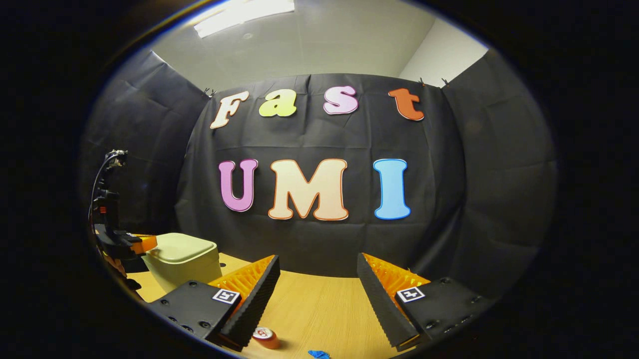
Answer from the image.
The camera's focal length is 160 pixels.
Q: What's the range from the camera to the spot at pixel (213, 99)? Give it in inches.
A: 38.1 in
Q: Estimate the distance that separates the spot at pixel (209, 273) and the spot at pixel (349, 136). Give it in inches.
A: 32.6 in
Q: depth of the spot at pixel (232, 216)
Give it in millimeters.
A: 763 mm
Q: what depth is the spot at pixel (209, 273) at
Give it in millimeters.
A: 277 mm
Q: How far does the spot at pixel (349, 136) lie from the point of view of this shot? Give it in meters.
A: 0.728 m
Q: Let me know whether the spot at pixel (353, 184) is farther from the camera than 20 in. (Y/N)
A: Y
